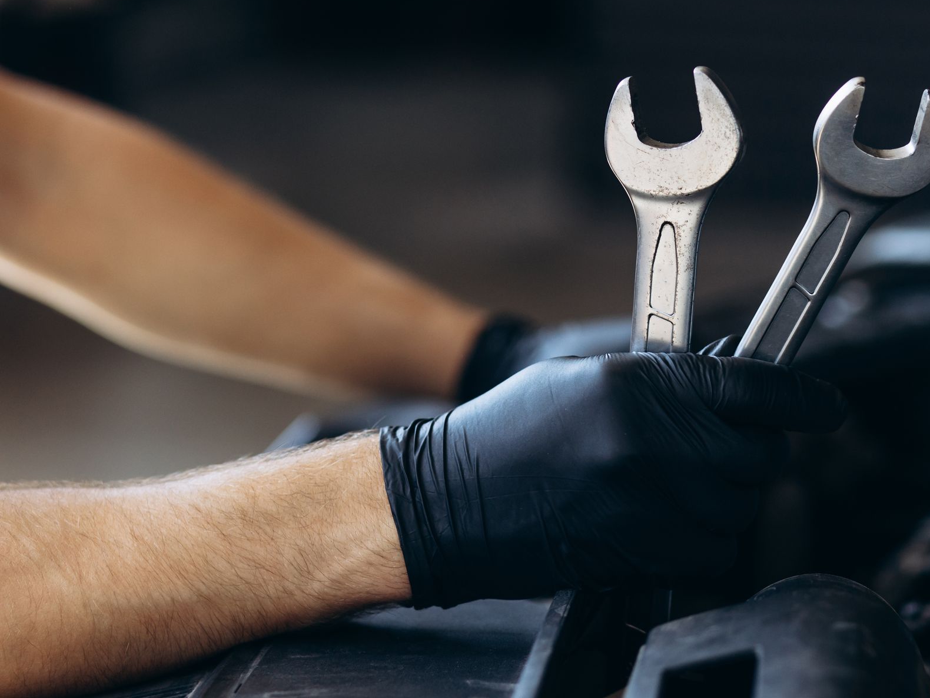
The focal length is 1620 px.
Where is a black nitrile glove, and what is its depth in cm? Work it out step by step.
Location: (594, 472)
Endpoints: (398, 526), (842, 407)
Size in pixels = √((842 − 398)² + (526 − 407)²) = 460 px
Real size ≈ 16.8 cm
Depth = focal length × real size / size in pixels = 1620 × 16.8 / 460 = 59.2 cm
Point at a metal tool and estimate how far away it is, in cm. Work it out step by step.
Location: (840, 215)
Endpoints: (759, 358), (923, 91)
Size in pixels = √((923 − 759)² + (358 − 91)²) = 313 px
Real size ≈ 11.6 cm
Depth = focal length × real size / size in pixels = 1620 × 11.6 / 313 = 60.0 cm
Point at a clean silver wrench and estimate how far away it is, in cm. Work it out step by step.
Location: (670, 205)
Endpoints: (657, 350), (695, 68)
Size in pixels = √((695 − 657)² + (350 − 68)²) = 285 px
Real size ≈ 10.8 cm
Depth = focal length × real size / size in pixels = 1620 × 10.8 / 285 = 61.4 cm
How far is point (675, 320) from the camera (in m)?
0.61
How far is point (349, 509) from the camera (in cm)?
60.6
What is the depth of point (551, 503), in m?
0.59
